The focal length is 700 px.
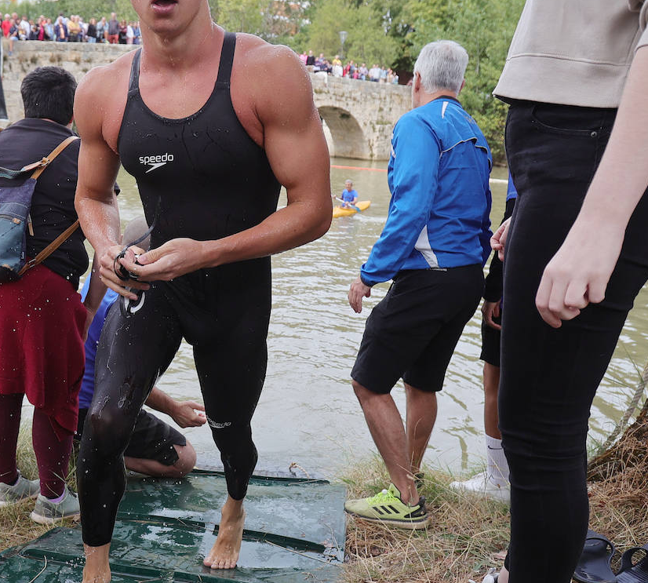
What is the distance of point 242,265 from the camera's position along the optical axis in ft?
8.07

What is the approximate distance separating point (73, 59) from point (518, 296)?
86.3 ft

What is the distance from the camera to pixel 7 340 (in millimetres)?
3125

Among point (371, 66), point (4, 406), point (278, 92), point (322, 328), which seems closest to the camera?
point (278, 92)

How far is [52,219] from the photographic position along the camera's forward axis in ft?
10.5

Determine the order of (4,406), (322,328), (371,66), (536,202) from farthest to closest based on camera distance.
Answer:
(371,66), (322,328), (4,406), (536,202)

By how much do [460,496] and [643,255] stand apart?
2109 millimetres

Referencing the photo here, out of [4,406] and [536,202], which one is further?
[4,406]

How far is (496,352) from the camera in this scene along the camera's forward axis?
3678 millimetres

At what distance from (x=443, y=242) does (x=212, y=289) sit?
58.1 inches

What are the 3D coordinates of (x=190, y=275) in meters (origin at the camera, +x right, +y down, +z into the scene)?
(-0.47, -0.05, 2.41)

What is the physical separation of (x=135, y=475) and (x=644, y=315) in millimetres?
8722

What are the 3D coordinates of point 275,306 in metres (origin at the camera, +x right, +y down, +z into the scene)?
(-0.70, 0.22, 9.93)

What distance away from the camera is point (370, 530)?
10.4 ft

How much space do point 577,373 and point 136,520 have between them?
2.23 metres

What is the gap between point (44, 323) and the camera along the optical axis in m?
3.18

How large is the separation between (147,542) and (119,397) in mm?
1011

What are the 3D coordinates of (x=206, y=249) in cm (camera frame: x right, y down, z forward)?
(-38, -13, 221)

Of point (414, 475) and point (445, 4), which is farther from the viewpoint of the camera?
point (445, 4)

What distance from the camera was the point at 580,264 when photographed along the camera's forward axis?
156 centimetres

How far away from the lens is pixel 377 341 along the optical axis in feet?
11.5

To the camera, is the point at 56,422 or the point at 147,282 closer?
the point at 147,282

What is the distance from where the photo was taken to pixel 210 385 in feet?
8.20
